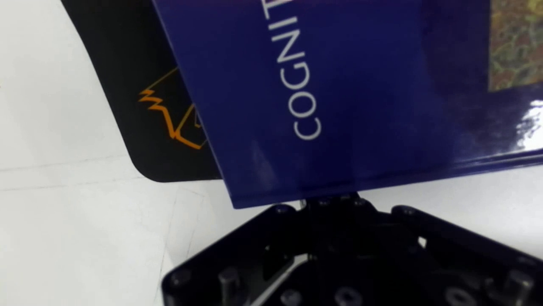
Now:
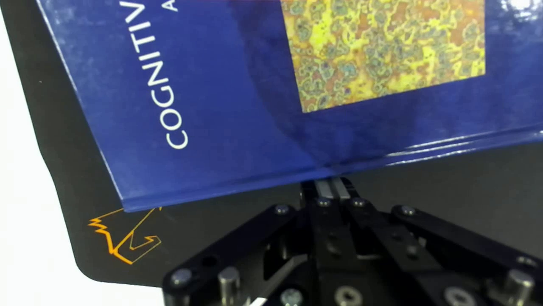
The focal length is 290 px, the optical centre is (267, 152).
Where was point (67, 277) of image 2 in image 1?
[125, 182]
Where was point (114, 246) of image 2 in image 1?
[175, 127]
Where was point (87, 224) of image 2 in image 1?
[137, 100]
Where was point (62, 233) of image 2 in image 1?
[110, 122]
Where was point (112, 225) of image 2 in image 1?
[169, 96]
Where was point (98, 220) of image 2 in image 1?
[150, 91]
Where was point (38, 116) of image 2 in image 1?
out of view
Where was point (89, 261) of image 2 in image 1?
[148, 154]
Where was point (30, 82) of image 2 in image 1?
out of view
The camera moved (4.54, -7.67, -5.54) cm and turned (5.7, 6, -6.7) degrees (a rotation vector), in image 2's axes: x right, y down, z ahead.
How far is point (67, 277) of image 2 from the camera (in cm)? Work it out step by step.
Match in image 1: (125, 182)
Lens distortion: small
Without the rotation = (125, 182) rotated by (-5.7, -6, 6.7) degrees = (78, 194)
Parallax in y = 194 - 277 = -83 px
Pixels from centre = 194 - 152 = 42 px
Depth = (focal length * move down - pixels from centre * move ahead) / parallax = (290 * (-7.67) - 42 * (-5.54)) / (-83) = (-2224.3 - (-232.68)) / (-83) = -1991.62 / (-83) = 24.0 cm
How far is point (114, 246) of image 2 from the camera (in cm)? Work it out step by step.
Match in image 1: (175, 127)
Lens distortion: small
Without the rotation = (175, 127) rotated by (-5.7, -6, 6.7) degrees = (143, 143)
Parallax in y = 143 - 246 = -103 px
Pixels from centre = 143 - 152 = -9 px
Depth = (focal length * move down - pixels from centre * move ahead) / parallax = (290 * (-7.67) - (-9) * (-5.54)) / (-103) = (-2224.3 - 49.86) / (-103) = -2274.16 / (-103) = 22.1 cm
